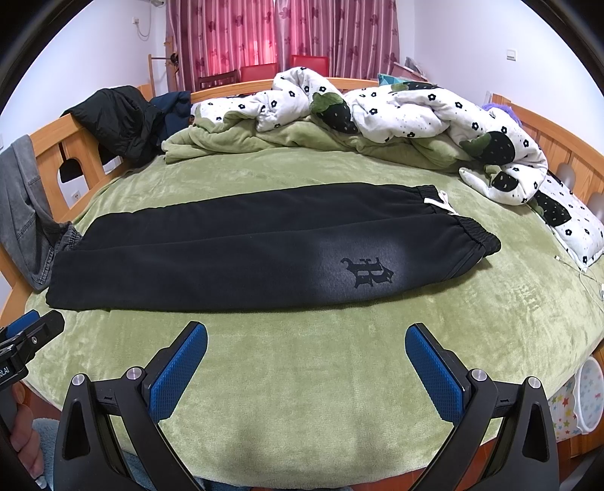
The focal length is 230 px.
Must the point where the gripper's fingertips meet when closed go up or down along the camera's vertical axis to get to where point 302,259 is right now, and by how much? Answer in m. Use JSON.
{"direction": "up", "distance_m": 0.034}

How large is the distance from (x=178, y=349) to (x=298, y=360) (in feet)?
0.614

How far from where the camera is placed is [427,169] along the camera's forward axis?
25.77 inches

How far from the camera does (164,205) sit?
20.10 inches

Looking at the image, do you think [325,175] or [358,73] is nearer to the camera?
[325,175]

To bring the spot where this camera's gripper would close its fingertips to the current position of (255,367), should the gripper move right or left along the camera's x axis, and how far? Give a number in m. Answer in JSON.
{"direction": "left", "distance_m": 0.058}

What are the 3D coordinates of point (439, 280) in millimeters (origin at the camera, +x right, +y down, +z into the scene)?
(188, 33, 290)

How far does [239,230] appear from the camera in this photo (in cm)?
41.3

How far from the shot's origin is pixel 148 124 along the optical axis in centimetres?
68.3

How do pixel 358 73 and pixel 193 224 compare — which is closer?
pixel 193 224

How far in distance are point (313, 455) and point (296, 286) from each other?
0.204 meters

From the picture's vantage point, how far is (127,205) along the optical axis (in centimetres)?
53.8

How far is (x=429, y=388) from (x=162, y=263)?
0.378m

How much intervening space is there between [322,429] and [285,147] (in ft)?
2.573

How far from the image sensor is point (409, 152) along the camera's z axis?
0.652 metres

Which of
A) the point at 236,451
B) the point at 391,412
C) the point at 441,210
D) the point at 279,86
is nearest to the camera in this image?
the point at 236,451

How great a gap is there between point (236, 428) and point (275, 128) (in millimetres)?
818

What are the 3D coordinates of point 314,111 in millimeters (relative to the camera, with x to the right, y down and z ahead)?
(27, -491, 673)

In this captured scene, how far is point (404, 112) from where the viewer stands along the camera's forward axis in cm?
54.7

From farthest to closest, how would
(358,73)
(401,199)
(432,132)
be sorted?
(358,73)
(432,132)
(401,199)

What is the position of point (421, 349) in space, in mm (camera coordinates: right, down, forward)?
(51, 42, 89)

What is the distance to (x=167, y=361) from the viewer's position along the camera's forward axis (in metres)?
0.072

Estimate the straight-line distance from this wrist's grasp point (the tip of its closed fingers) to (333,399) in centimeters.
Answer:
14.3

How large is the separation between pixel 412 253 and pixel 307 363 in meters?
0.213

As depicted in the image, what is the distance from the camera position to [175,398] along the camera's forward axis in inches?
2.69

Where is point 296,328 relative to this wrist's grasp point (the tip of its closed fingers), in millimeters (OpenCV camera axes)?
(-13, 50, 147)

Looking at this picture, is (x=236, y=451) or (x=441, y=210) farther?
(x=441, y=210)
